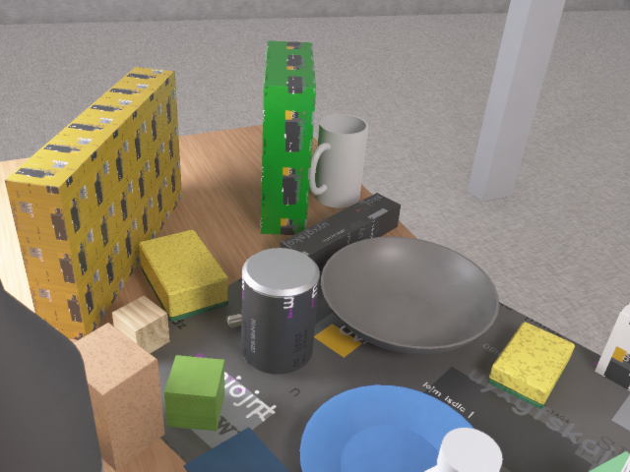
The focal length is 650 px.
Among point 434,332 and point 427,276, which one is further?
point 427,276

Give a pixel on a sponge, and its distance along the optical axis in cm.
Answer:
(183,274), 71.6 cm

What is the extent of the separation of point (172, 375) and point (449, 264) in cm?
35.9

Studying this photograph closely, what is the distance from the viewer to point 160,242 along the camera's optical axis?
2.506 ft

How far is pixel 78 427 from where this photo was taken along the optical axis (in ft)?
1.084

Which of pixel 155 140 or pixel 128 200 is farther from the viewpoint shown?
pixel 155 140

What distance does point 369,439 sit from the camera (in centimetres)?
59.6

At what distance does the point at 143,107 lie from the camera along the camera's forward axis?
735mm

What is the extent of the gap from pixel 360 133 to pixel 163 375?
41.5cm

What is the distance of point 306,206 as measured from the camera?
0.842m

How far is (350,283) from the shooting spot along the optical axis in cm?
76.4

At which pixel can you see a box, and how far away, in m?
(346,228), 0.820 m

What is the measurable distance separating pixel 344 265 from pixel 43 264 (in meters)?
0.329

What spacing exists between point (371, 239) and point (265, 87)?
0.219m

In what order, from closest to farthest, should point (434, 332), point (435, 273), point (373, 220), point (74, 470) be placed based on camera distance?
1. point (74, 470)
2. point (434, 332)
3. point (435, 273)
4. point (373, 220)

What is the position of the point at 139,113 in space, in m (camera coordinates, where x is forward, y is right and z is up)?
(0.726, -0.197, 0.137)

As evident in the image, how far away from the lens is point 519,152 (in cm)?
226.1

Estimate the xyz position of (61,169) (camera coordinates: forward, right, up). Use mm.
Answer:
(598, -235, 62)

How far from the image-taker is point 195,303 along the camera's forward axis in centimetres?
71.3
